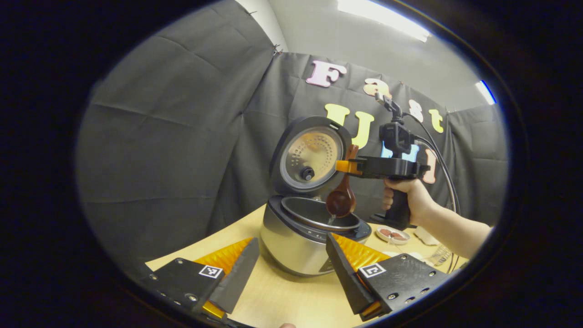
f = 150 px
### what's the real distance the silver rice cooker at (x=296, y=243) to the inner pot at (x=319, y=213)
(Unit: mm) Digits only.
217

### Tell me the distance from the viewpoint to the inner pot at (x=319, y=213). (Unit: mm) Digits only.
431

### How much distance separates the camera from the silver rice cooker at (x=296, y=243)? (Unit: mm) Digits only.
229

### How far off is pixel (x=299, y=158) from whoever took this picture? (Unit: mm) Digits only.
409

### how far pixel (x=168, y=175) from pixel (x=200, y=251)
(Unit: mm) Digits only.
446

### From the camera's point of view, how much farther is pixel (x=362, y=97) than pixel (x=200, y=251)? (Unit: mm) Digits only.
659

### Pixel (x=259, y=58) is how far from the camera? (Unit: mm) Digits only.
812

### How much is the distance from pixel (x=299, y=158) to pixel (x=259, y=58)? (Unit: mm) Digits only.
1040

